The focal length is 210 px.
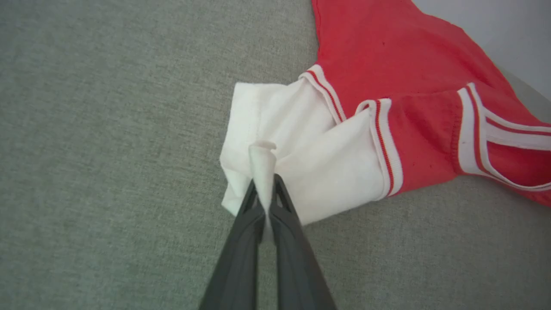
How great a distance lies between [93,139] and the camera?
0.385ft

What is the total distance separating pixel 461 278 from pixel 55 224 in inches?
10.93

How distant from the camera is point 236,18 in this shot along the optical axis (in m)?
0.174

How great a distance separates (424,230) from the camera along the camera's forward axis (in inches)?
6.39

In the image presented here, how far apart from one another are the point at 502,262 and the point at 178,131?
292 mm

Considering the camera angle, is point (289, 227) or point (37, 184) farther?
point (37, 184)

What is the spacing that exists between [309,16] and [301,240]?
0.697 ft

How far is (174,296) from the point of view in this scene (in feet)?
0.369

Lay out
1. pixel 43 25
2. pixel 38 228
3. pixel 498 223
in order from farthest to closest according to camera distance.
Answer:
pixel 498 223, pixel 43 25, pixel 38 228

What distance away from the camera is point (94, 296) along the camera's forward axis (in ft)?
0.340

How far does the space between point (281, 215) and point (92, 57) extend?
0.154 m

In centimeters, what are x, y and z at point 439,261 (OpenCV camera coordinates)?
(12.9, 8.6, 16.0)

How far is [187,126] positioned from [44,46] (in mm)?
104

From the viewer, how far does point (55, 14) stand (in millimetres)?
134

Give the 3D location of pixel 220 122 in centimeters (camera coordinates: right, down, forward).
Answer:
(-3.5, -1.8, 13.9)

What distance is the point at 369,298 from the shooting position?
140 millimetres

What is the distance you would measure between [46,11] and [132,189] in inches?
5.52

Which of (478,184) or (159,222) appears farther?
(478,184)

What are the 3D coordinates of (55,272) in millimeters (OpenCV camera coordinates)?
(-110, 62, 101)

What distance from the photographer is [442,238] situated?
6.51 inches

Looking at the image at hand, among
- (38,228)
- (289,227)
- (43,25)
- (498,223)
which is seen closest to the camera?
(289,227)

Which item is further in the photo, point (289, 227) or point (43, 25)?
point (43, 25)

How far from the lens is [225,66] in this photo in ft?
0.502
